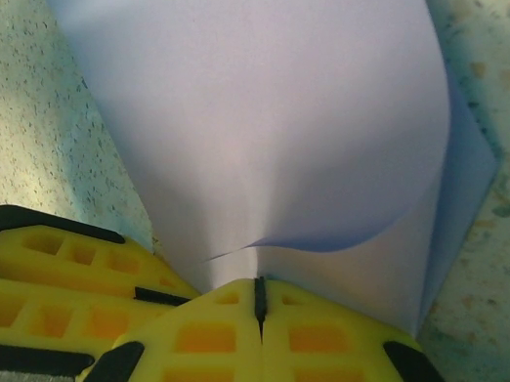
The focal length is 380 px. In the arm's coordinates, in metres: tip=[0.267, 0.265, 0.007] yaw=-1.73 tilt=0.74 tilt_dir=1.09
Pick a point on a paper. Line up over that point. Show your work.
Paper: pixel (256, 87)
Going straight down, the gripper lands at: (267, 298)
Gap right in the image ≈ -0.001 m
Gap up in the image ≈ 0.051 m
Image right, in the arm's axes = (cos(yaw), sin(yaw)) = (cos(-1.73), sin(-1.73)) = (-0.159, -0.987)
Image up, in the arm's axes = (-sin(yaw), cos(yaw)) = (0.987, -0.159)
Move = gap right × image right + gap up × image up = -0.001 × (-0.159, -0.987) + 0.051 × (0.987, -0.159) = (0.050, -0.007) m
New position = tip + move = (0.267, 0.265) + (0.050, -0.007) = (0.317, 0.258) m
Distance to move = √(0.050² + (-0.007)²) = 0.050 m
Already lined up (within 0.02 m)? 0.050 ≥ 0.02, so no
